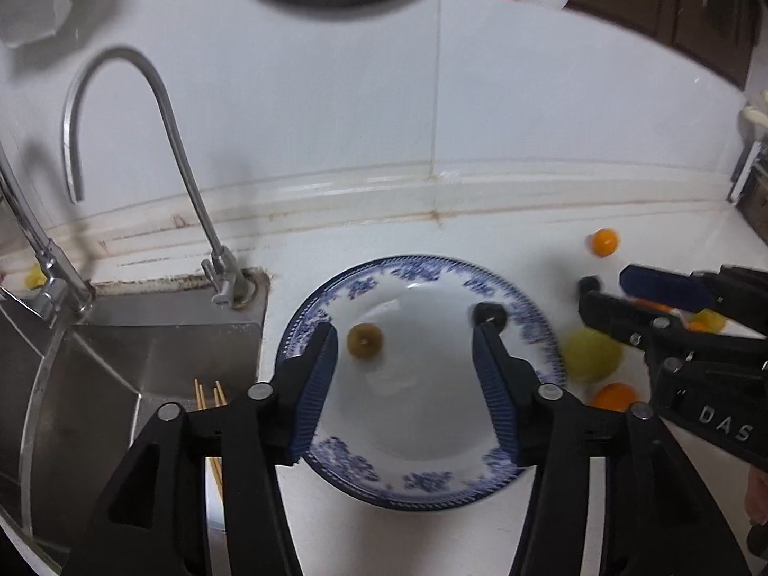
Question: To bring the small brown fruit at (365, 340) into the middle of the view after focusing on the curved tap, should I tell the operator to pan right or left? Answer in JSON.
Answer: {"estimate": "right"}

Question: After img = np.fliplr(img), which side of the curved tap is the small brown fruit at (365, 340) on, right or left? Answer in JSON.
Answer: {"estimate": "left"}

